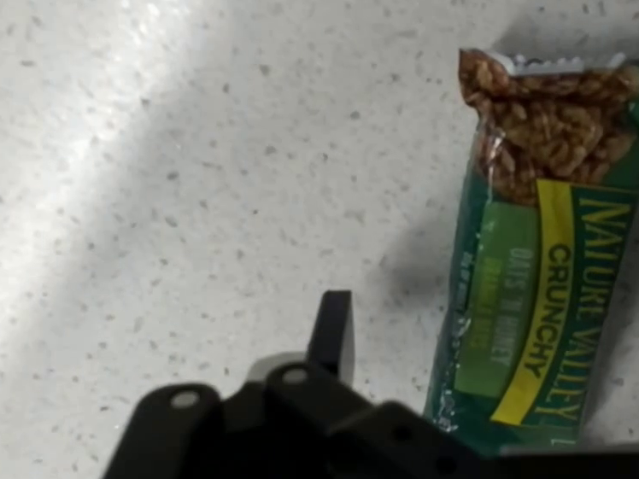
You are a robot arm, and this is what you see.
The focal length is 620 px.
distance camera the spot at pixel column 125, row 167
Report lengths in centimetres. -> 17.9 centimetres.
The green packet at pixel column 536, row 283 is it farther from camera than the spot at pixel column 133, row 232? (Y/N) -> N.
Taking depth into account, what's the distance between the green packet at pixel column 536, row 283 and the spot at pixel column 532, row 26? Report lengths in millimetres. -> 64 millimetres.
